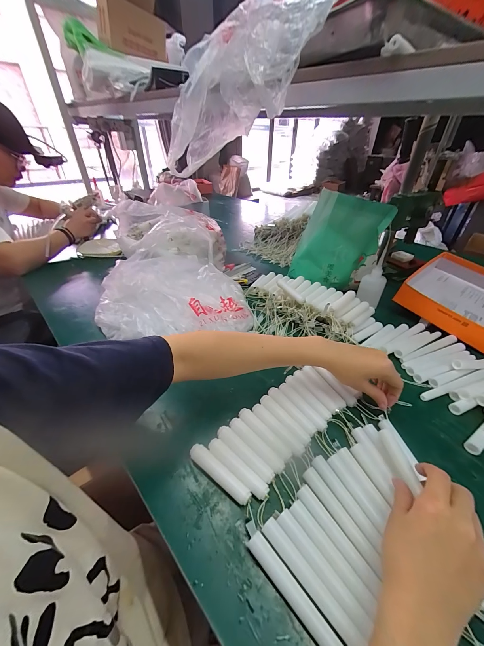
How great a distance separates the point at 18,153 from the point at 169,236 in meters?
0.548

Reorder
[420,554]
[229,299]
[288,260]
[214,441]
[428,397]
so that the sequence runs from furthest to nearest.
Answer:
[288,260]
[229,299]
[428,397]
[214,441]
[420,554]

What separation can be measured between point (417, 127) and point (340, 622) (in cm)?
83.9

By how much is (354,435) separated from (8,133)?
117.3 centimetres

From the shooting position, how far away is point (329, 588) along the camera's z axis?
223 millimetres

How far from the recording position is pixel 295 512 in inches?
10.50

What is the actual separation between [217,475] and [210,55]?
2.357 ft

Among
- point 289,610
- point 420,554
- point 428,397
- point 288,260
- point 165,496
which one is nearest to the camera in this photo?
point 420,554

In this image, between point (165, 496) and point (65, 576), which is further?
point (165, 496)

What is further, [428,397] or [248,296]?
[248,296]

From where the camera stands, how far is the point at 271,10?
0.368 m

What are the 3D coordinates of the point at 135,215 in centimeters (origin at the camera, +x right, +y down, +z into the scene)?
(-33.2, -33.9, 78.6)

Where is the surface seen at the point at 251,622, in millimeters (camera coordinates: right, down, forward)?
(9, 258, 215)

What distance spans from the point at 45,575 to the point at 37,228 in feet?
4.308

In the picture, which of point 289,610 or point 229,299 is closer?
point 289,610

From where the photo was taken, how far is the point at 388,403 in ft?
1.137

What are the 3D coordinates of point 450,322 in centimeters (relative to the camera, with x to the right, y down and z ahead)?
(42.4, -0.2, 48.7)

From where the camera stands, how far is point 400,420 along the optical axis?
0.362 m

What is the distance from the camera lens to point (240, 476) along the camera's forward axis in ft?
0.968

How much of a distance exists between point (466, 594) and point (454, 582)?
11 mm

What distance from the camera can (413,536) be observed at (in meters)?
0.200

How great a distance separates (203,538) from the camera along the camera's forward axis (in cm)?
26.0

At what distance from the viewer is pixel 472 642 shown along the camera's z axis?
7.92 inches
